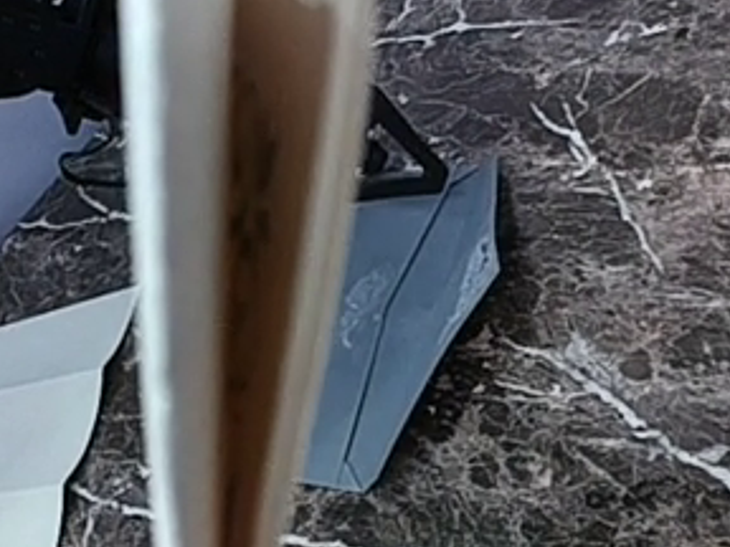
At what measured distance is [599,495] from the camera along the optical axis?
0.353 m

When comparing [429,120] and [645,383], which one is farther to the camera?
[429,120]

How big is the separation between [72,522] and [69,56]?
266mm

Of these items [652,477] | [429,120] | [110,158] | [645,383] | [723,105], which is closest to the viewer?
[652,477]

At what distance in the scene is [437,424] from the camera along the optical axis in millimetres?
415

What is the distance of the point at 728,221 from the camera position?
0.416 metres

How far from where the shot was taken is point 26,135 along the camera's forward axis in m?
0.804

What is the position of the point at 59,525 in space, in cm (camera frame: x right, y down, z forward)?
(-17.5, 14.9, 47.1)

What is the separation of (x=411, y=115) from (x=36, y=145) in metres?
0.420

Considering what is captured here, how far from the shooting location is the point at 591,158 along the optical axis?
0.488 metres

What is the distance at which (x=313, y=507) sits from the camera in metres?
0.411

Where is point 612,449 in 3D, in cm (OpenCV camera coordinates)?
(10.9, 7.5, 36.5)

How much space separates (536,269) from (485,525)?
145 mm

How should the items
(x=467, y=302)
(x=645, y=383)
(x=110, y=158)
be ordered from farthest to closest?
(x=110, y=158) → (x=467, y=302) → (x=645, y=383)

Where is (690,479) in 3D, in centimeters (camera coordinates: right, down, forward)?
(13.7, 8.3, 33.8)

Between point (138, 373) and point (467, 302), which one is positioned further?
point (138, 373)

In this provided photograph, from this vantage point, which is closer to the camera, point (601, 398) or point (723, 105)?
point (601, 398)

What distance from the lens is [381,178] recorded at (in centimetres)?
47.4

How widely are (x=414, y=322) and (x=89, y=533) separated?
8.54 inches

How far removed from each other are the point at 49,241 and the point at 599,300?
0.483 m

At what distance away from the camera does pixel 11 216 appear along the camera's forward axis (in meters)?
0.805

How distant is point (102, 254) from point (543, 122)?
351mm

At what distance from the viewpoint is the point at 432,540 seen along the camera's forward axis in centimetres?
37.2
